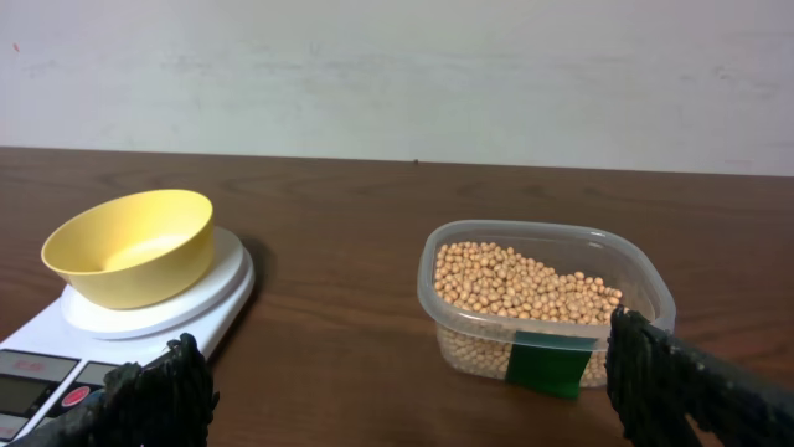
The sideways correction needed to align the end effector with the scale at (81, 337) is 23.4 cm left.
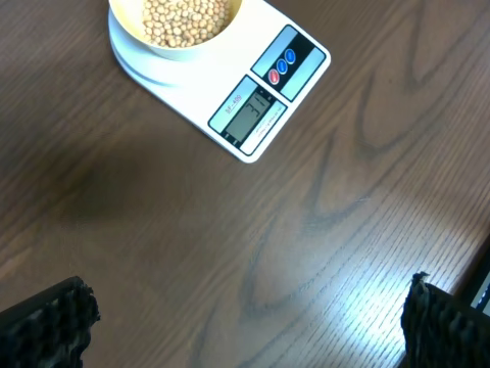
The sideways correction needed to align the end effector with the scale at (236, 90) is 1.7 cm left.
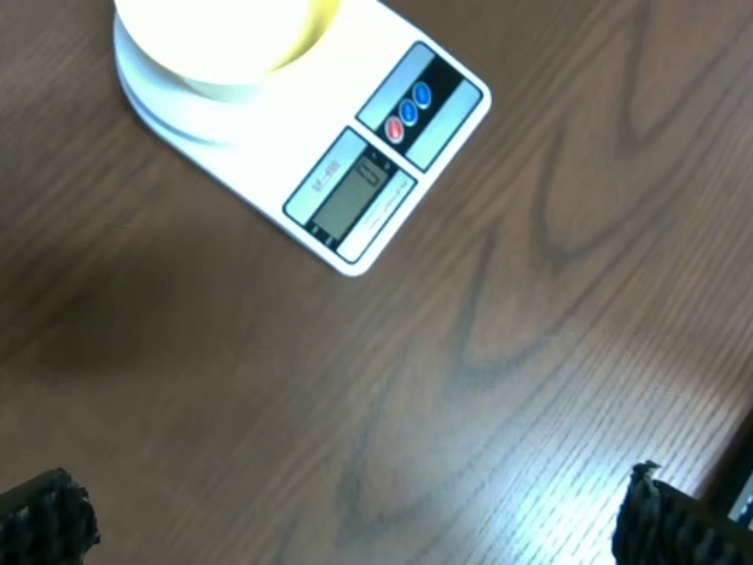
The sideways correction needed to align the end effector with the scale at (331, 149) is 1.6 cm left.
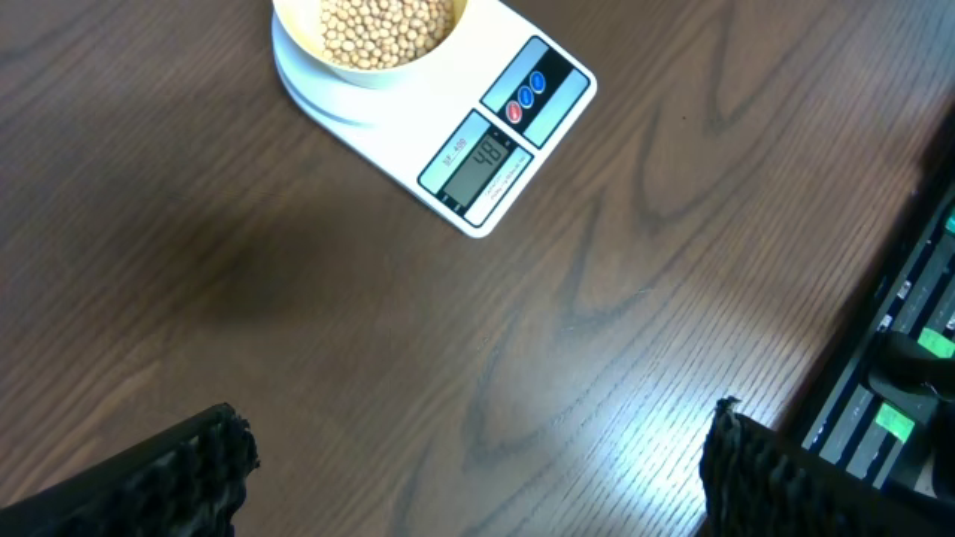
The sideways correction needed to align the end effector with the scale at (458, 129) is 1.7 cm left.
